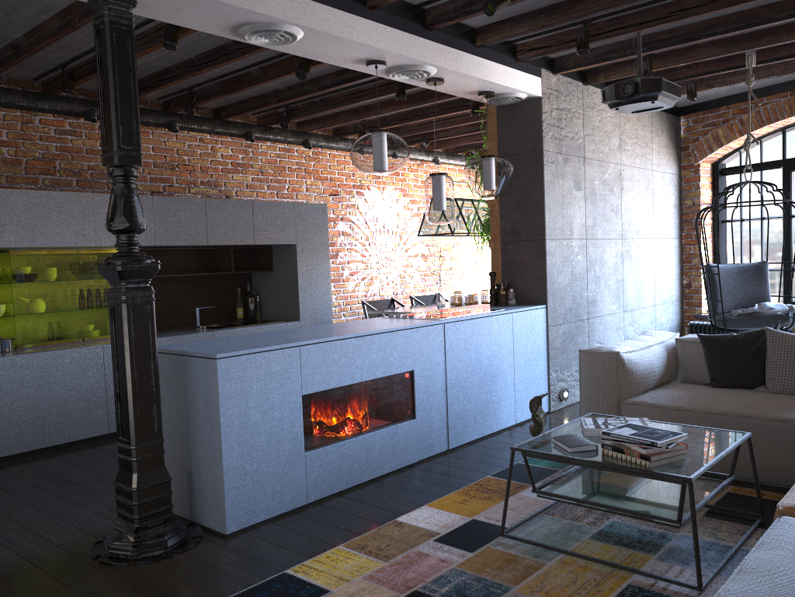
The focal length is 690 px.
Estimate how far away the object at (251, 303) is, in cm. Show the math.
Opposite edges: (250, 282), (249, 324)
True size ≈ 40.3 cm
Size in pixels = √((250 - 249)² + (324 - 282)²) = 42 px
Depth = focal length × true size / size in pixels = 690 × 40.3 / 42 = 662.1 cm
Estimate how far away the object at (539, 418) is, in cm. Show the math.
Opposite edges: (538, 395), (536, 436)
True size ≈ 17.6 cm
Size in pixels = √((538 - 536)² + (436 - 395)²) = 41 px
Depth = focal length × true size / size in pixels = 690 × 17.6 / 41 = 296.2 cm
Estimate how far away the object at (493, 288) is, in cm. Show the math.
Opposite edges: (493, 271), (494, 305)
True size ≈ 27.2 cm
Size in pixels = √((494 - 493)² + (305 - 271)²) = 34 px
Depth = focal length × true size / size in pixels = 690 × 27.2 / 34 = 552.0 cm
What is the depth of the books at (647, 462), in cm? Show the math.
Opposite edges: (601, 452), (685, 458)
True size ≈ 33.6 cm
Size in pixels = √((685 - 601)² + (458 - 452)²) = 84 px
Depth = focal length × true size / size in pixels = 690 × 33.6 / 84 = 276.0 cm
